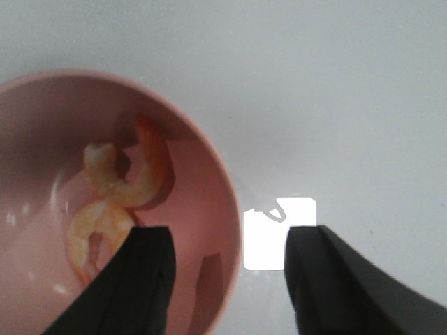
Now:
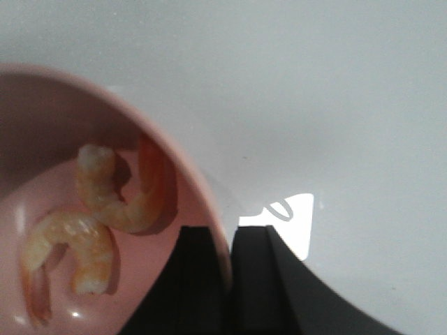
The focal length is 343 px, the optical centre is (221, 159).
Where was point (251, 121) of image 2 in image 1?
[239, 85]
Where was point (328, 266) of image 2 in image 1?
[315, 211]
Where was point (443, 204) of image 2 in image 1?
[414, 150]
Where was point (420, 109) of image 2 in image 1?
[386, 66]
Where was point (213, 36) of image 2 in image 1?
[202, 13]
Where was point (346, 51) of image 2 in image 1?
[317, 19]
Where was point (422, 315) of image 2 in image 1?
[405, 254]
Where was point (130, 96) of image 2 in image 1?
[134, 68]
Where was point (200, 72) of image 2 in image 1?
[192, 44]
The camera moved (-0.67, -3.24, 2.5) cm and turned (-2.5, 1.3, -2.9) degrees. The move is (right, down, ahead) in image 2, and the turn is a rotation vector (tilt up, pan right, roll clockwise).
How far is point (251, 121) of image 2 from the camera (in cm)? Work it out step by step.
In image 1: (239, 85)
Lens distortion: small
Corrected for the turn = (239, 85) rotated by (2.5, -1.3, 2.9) degrees = (235, 70)
Shift in y = 70 − 121 = -51 px
Pixels from centre = 70 − 159 = -89 px
Depth = (focal length × move down − pixels from centre × move ahead) ÷ shift = (343 × (-3.24) − (-89) × 2.5) ÷ (-51) = (-1111.32 − (-222.5)) ÷ (-51) = -888.82 ÷ (-51) = 17.4 cm
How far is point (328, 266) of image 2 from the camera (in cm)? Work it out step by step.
In image 1: (315, 211)
Lens distortion: small
Corrected for the turn = (315, 211) rotated by (2.5, -1.3, 2.9) degrees = (304, 200)
Shift in y = 200 − 266 = -66 px
Pixels from centre = 200 − 159 = 41 px
Depth = (focal length × move down − pixels from centre × move ahead) ÷ shift = (343 × (-3.24) − 41 × 2.5) ÷ (-66) = (-1111.32 − 102.5) ÷ (-66) = -1213.82 ÷ (-66) = 18.4 cm
